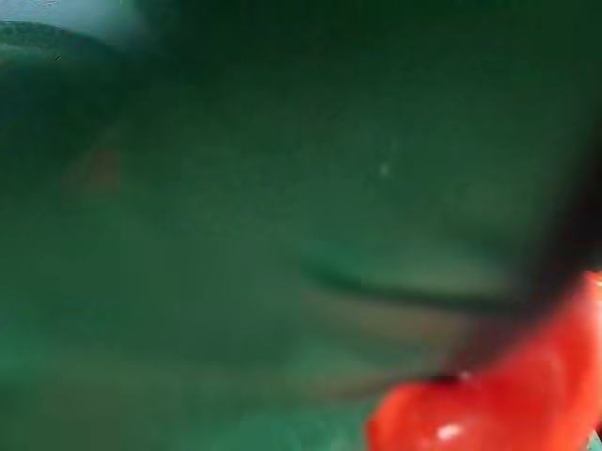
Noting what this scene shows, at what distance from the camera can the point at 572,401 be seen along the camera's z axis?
0.089 metres

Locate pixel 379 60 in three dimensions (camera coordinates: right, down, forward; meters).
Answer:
(0.026, -0.062, 0.102)

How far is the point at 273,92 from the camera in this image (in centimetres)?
9.1

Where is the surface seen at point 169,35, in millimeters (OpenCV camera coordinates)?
(-42, -60, 85)

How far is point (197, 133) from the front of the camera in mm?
89

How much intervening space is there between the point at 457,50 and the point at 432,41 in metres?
0.010

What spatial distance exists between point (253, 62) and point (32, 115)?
6.8cm

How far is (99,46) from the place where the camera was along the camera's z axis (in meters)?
0.084

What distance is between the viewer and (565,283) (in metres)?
0.106

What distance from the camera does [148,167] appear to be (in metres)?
0.099

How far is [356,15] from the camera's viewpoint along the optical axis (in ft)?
0.315

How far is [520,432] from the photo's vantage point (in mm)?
86

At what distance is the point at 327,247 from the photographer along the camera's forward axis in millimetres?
101

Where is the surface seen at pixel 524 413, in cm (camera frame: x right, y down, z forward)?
(6.8, 5.7, 8.8)

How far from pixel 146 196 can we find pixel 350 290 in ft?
0.265

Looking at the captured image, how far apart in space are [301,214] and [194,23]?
0.217 feet

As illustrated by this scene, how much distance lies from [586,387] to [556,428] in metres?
0.018

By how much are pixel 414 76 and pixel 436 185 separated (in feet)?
0.134
